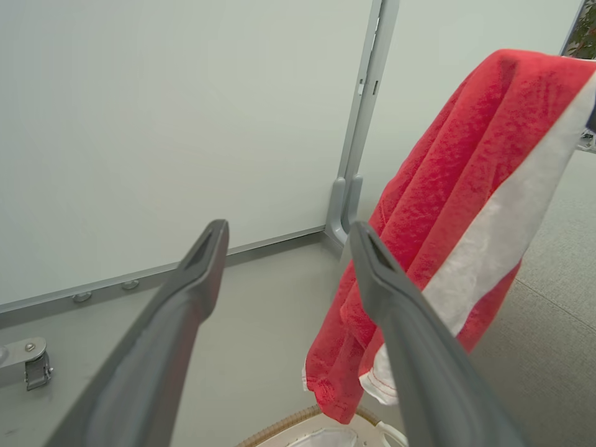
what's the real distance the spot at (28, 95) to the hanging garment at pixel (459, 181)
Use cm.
56.4cm.
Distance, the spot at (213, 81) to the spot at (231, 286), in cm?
48.3cm.
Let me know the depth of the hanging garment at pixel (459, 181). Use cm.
19.2cm.
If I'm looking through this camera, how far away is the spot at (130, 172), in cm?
54.0cm.
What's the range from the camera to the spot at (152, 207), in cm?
60.0cm.
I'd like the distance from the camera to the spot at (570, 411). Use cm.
35.9cm.
